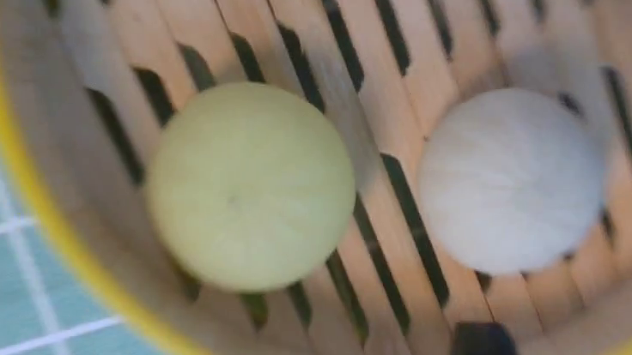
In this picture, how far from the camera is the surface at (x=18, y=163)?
approximately 19.2 cm
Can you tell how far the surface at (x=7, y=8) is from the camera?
approximately 20.1 cm
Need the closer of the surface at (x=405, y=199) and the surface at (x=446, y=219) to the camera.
the surface at (x=446, y=219)
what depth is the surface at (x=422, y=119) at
approximately 23.6 cm
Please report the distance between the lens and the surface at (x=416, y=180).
approximately 24.0 cm
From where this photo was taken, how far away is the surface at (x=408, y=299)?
approximately 24.7 cm
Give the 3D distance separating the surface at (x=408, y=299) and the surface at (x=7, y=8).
approximately 14.3 cm
